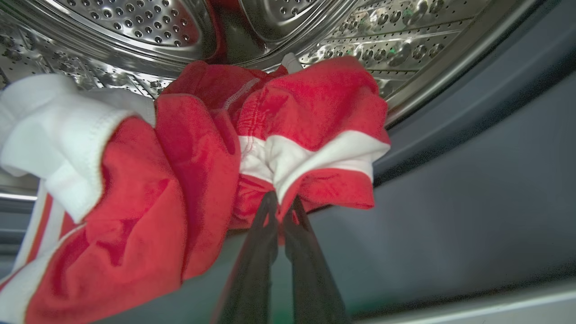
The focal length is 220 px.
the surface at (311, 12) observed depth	326 mm.
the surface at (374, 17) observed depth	268 mm.
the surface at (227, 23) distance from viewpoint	336 mm.
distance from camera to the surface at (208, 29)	326 mm.
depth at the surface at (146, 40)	316 mm.
